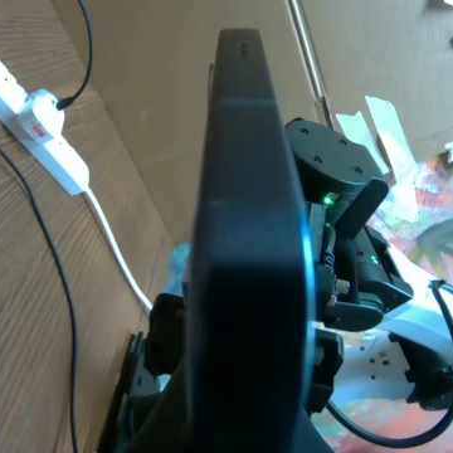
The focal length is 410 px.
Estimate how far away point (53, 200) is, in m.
0.557
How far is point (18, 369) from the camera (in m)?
0.397
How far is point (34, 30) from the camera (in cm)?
68.4
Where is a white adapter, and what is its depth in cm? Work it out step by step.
Pixel: (30, 115)
Edges: (19, 140), (55, 107)
Size in the image = √((55 − 19)² + (140 − 107)²) = 49 px
Physical size ≈ 6.3 cm
Distance from the camera = focal length × physical size / size in the image = 410 × 6.3 / 49 = 52.7 cm
